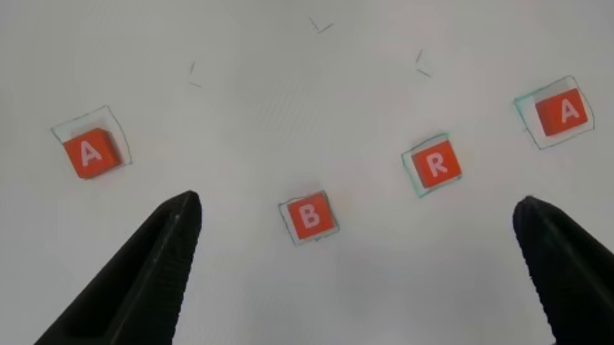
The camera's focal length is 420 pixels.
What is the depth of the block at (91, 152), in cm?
31.3
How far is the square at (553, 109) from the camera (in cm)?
35.5
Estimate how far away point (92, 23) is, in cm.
32.6
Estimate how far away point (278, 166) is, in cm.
34.0
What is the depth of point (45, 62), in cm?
32.6
